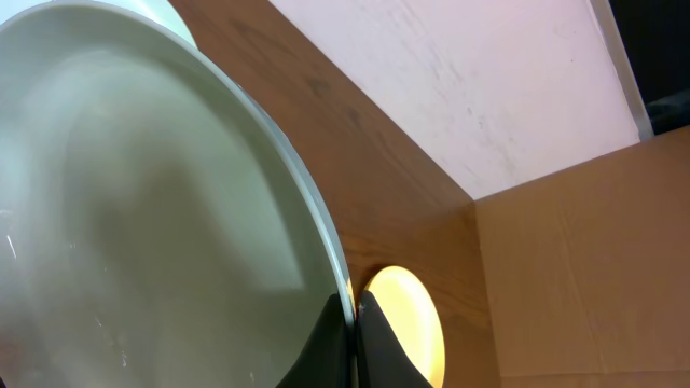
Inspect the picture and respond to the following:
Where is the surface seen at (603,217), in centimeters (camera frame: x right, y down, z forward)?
(51.5, 4.9, 68.3)

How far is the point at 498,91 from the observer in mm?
643

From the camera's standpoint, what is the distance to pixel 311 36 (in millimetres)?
588

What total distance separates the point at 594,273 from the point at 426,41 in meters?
0.527

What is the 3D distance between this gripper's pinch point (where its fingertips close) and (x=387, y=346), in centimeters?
3.2

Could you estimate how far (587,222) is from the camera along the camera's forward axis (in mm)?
698

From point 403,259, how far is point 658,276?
438mm

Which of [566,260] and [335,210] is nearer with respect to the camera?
[335,210]

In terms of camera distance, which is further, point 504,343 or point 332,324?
point 504,343

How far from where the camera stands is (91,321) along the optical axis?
15.0 cm

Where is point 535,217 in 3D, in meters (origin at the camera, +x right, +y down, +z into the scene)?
(0.430, 0.055, 0.774)

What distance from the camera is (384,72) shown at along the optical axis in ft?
2.082

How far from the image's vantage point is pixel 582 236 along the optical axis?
691 mm

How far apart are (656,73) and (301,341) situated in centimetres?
76.3

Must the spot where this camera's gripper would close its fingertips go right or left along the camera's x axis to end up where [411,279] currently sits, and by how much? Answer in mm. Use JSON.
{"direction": "right", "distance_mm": 106}

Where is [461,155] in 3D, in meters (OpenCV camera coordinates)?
(0.269, -0.082, 0.784)

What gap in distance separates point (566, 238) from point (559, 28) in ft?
1.336

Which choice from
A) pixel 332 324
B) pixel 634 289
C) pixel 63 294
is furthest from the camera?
pixel 634 289

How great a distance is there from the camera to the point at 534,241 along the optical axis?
750mm

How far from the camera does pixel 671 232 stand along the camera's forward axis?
601 millimetres

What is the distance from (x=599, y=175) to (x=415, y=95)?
42.7 centimetres

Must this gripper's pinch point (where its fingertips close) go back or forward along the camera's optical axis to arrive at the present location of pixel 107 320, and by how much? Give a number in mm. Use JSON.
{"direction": "forward", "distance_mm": 53}

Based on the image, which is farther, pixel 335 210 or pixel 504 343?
pixel 504 343

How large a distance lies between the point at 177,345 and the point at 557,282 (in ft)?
2.433

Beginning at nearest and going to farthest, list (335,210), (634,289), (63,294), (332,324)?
(332,324) < (63,294) < (335,210) < (634,289)

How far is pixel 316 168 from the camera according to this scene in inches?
18.90

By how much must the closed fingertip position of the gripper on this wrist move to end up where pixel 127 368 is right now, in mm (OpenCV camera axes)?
(-90, 39, 52)
